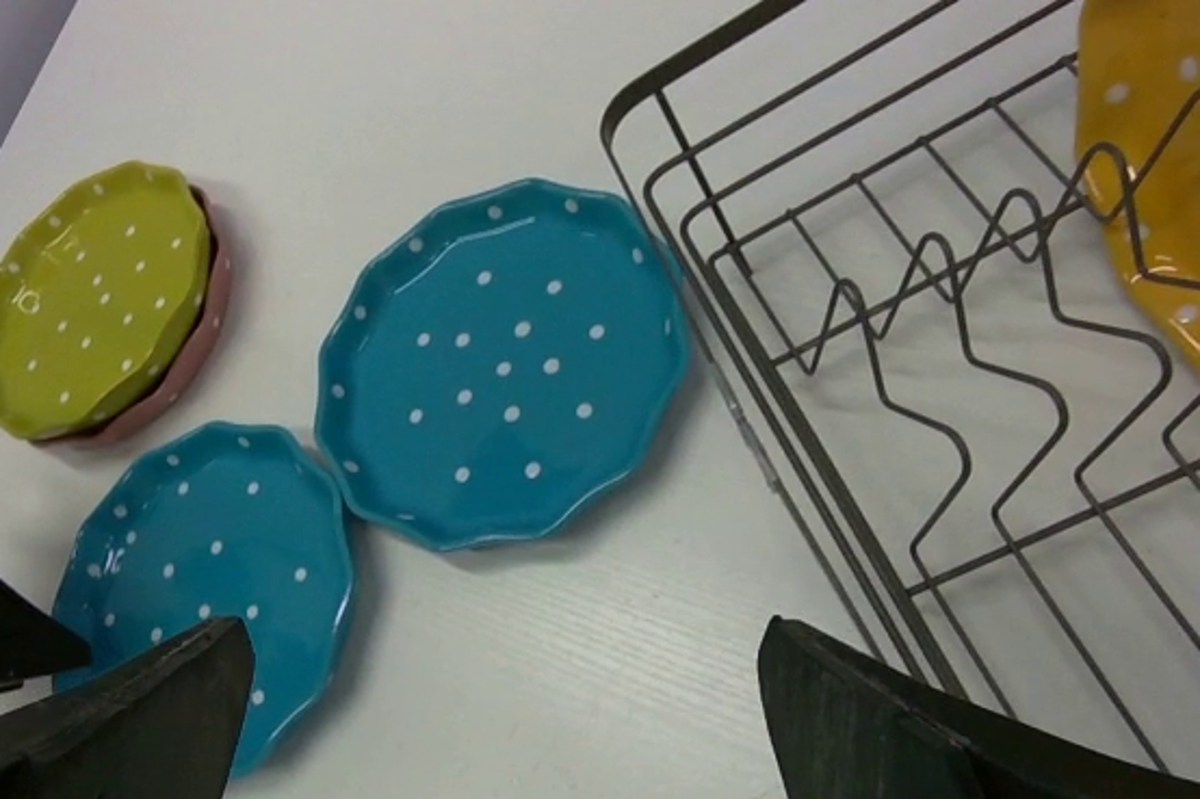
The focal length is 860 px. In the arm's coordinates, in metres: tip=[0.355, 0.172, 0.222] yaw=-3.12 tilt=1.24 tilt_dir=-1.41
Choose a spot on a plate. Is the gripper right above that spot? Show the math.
Plate: at (503, 356)
Where the gripper would land: (715, 745)
Offset right in the image ≈ -0.086 m
Offset up in the image ≈ 0.191 m
Image right, in the arm's axes = (cos(yaw), sin(yaw)) = (cos(-3.12), sin(-3.12)) = (-1.000, -0.022)
Image up, in the arm's axes = (-sin(yaw), cos(yaw)) = (0.022, -1.000)
Move = offset right × image right + offset up × image up = -0.086 × (-1.000, -0.022) + 0.191 × (0.022, -1.000) = (0.090, -0.189) m
Target = tip + move = (0.355, 0.172) + (0.090, -0.189) = (0.445, -0.017) m
Length of the move = √(0.090² + (-0.189)²) = 0.209 m
Lined up (within 0.02 m)? 0.209 ≥ 0.02, so no
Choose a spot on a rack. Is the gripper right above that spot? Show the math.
Rack: at (975, 421)
Where the gripper would land: (715, 745)
Offset right in the image ≈ 0.113 m
Offset up in the image ≈ 0.120 m
Image right, in the arm's axes = (cos(yaw), sin(yaw)) = (cos(-3.12), sin(-3.12)) = (-1.000, -0.022)
Image up, in the arm's axes = (-sin(yaw), cos(yaw)) = (0.022, -1.000)
Move = offset right × image right + offset up × image up = 0.113 × (-1.000, -0.022) + 0.120 × (0.022, -1.000) = (-0.110, -0.122) m
Target = tip + move = (0.355, 0.172) + (-0.110, -0.122) = (0.245, 0.050) m
Length of the move = √((-0.110)² + (-0.122)²) = 0.164 m
Lined up (within 0.02 m)? 0.164 ≥ 0.02, so no
